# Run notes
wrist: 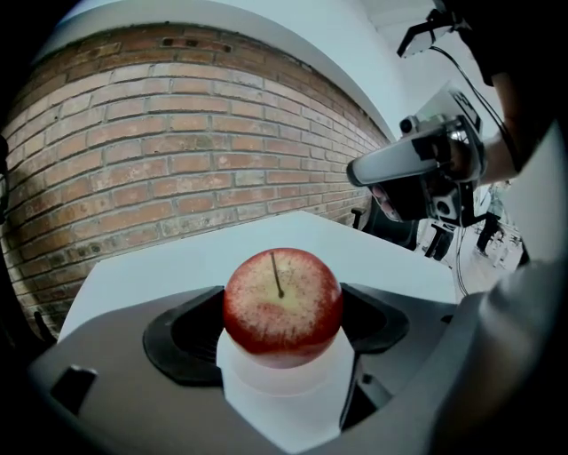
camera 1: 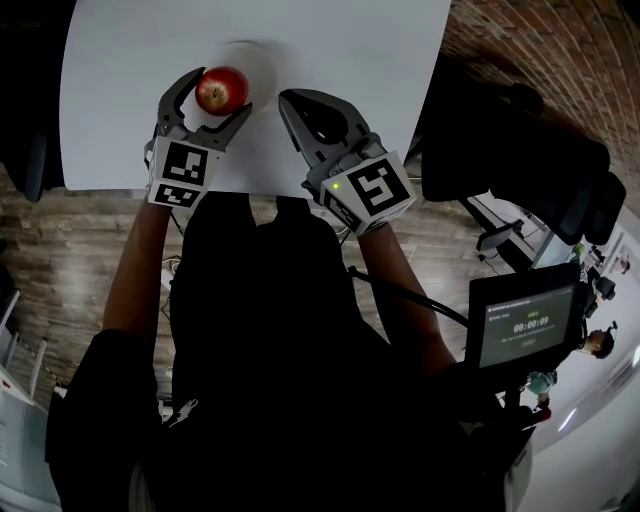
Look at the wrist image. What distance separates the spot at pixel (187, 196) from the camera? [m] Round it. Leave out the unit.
0.32
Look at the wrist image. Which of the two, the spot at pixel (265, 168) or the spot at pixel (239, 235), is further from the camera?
spot at pixel (265, 168)
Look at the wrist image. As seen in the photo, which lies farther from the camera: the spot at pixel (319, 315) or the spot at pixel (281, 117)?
spot at pixel (281, 117)
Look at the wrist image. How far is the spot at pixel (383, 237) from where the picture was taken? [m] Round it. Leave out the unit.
0.95
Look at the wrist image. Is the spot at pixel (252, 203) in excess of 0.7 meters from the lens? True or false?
false
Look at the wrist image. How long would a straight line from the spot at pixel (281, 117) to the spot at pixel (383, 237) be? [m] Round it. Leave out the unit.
1.11
